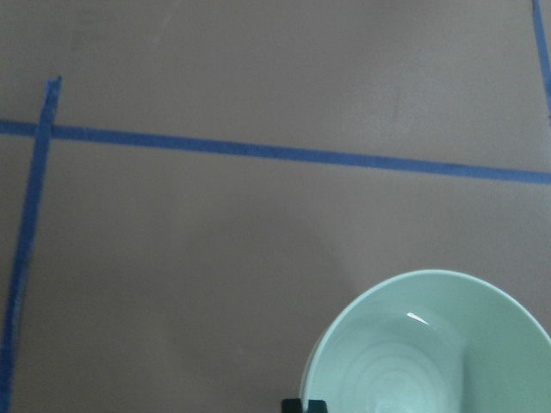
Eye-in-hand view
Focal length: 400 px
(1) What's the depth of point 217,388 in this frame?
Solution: 28 cm
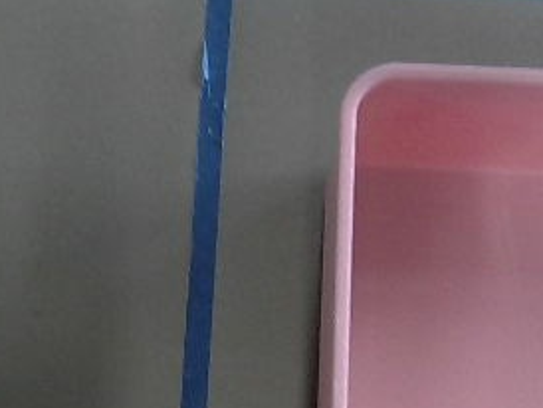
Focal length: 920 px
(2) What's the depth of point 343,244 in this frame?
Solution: 26 cm
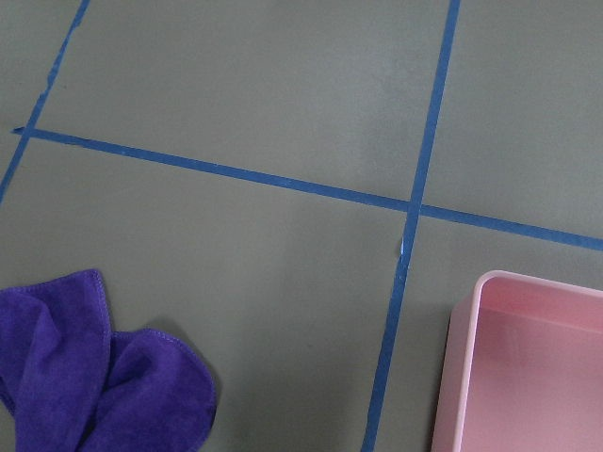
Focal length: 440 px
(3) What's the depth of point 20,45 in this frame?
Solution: 50 cm
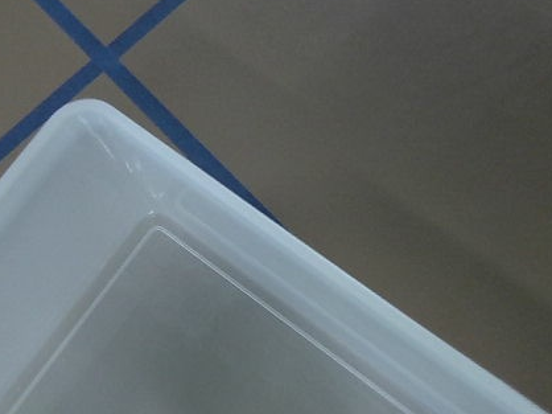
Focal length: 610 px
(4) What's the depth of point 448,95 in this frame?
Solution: 31 cm
